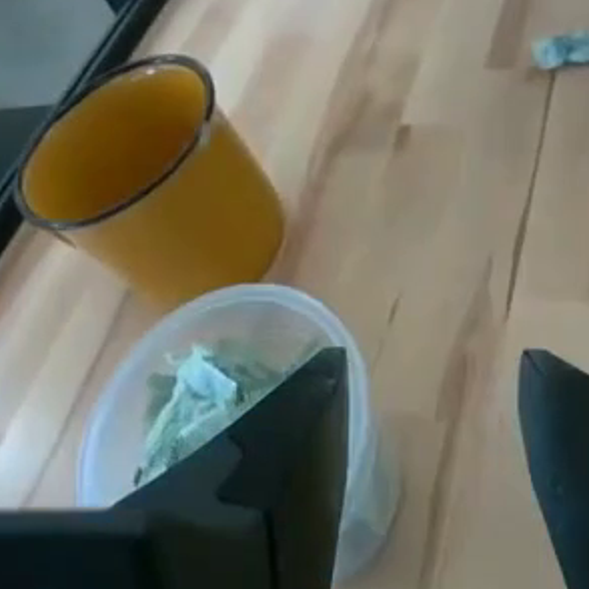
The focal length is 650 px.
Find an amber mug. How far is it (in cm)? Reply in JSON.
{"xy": [115, 165], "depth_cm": 35.8}
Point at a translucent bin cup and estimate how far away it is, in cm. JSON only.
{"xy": [271, 317], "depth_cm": 23.5}
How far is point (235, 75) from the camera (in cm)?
47.6
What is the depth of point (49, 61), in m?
2.479
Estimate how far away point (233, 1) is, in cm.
53.5
